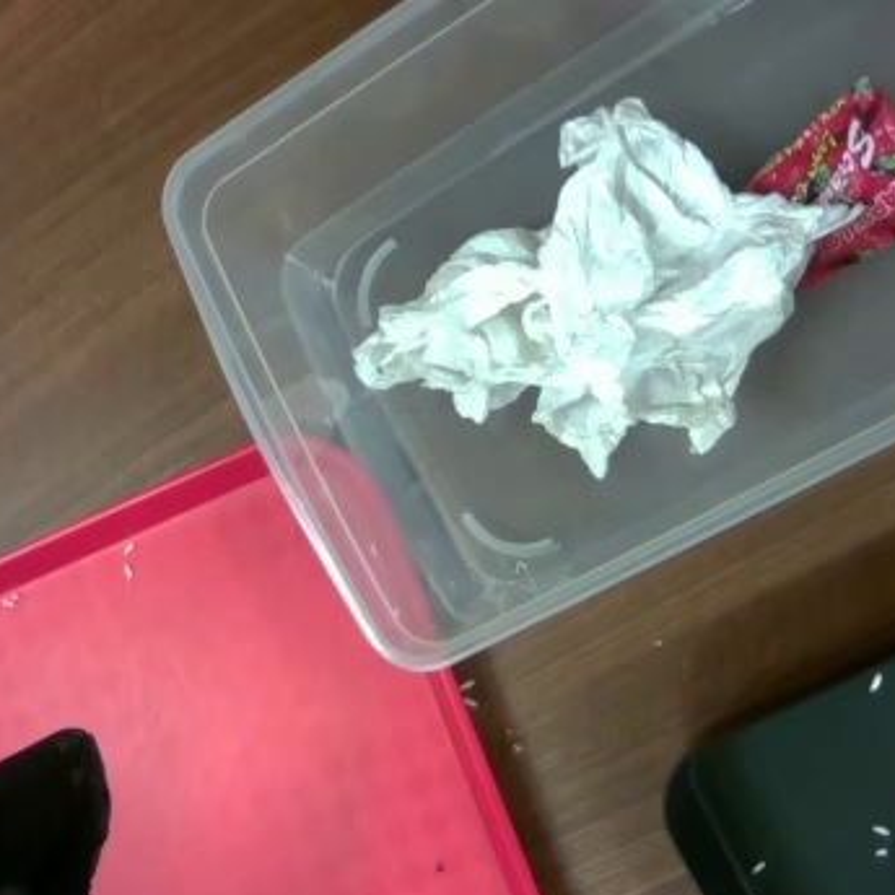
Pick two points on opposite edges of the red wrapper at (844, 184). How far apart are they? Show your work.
Actual span ≈ 5.2 cm
Opposite edges: (803, 133), (891, 242)
Apparent span = sqrt((891 - 803)^2 + (242 - 133)^2) = 140 px
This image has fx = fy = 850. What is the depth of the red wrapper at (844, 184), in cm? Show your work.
Depth = focal length * actual span / apparent span = 850 * 5.2 / 140 = 31.6 cm
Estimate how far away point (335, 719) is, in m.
0.362
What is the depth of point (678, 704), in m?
0.336
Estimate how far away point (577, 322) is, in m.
0.304
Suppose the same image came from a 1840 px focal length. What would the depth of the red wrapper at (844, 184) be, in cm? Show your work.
Depth = focal length * actual span / apparent span = 1840 * 5.2 / 140 = 68.3 cm
